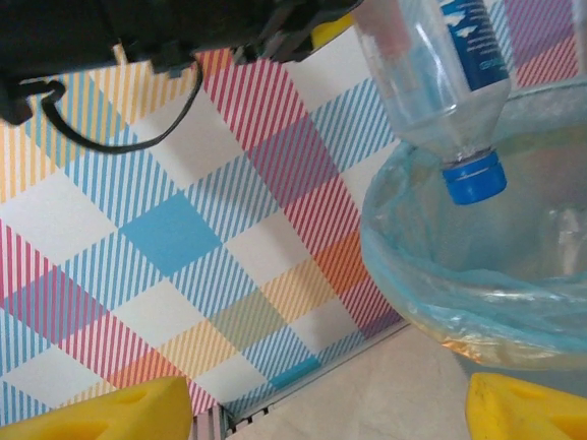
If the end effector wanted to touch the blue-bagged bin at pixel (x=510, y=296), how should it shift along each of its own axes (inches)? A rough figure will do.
In gripper coordinates, the offset from the fingertips to the blue-bagged bin at pixel (x=510, y=296) is 4 in to the right, 2 in down and 5 in forward.
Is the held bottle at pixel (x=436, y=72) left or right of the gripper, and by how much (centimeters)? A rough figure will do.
Roughly 5 cm to the right for the held bottle at pixel (x=436, y=72).
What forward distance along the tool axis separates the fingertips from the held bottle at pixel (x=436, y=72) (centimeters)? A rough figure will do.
14 cm forward.
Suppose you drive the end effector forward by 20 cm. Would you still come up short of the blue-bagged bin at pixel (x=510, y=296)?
No.
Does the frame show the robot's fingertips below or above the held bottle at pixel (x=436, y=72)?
In the frame, the robot's fingertips are below the held bottle at pixel (x=436, y=72).
